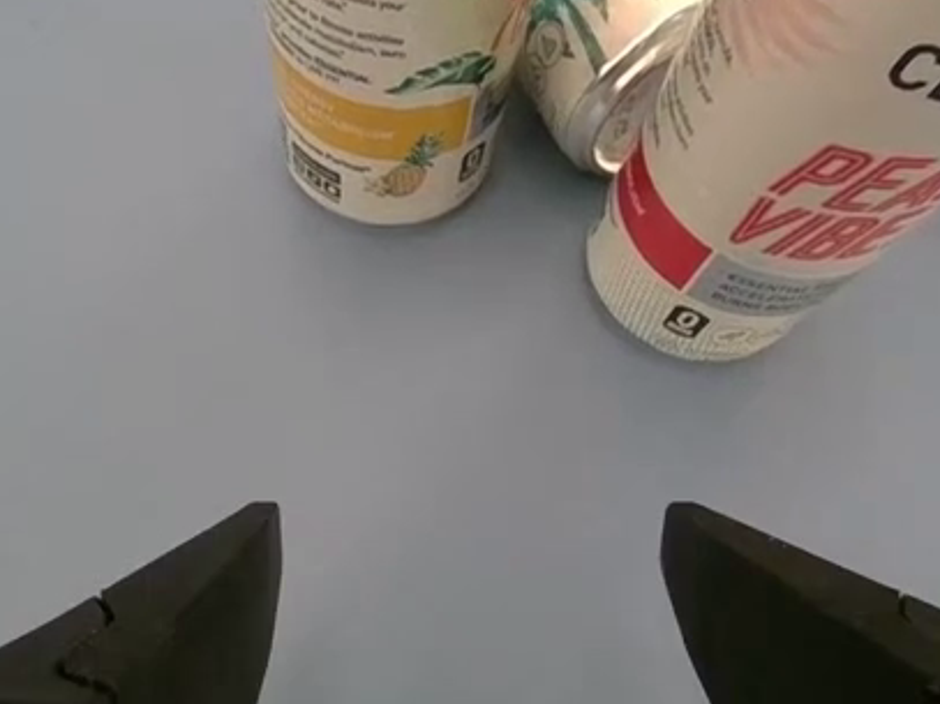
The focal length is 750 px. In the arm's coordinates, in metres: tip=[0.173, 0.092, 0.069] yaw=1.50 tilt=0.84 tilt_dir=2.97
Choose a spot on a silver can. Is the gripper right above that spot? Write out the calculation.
Silver can: at (610, 28)
Spot straight below the gripper: (418, 628)
Offset right in the picture ≈ 0.038 m
Offset up in the picture ≈ 0.119 m
Picture right, in the arm's axes = (cos(yaw), sin(yaw)) = (cos(1.50), sin(1.50)) = (0.071, 0.997)
Picture up, in the arm's axes = (-sin(yaw), cos(yaw)) = (-0.997, 0.071)
Move = offset right × picture right + offset up × picture up = 0.038 × (0.071, 0.997) + 0.119 × (-0.997, 0.071) = (-0.116, 0.046) m
Goal = tip + move = (0.173, 0.092) + (-0.116, 0.046) = (0.057, 0.138) m
Distance to move = √((-0.116)² + 0.046²) = 0.125 m
Lined up (within 0.02 m)? 0.125 ≥ 0.02, so no
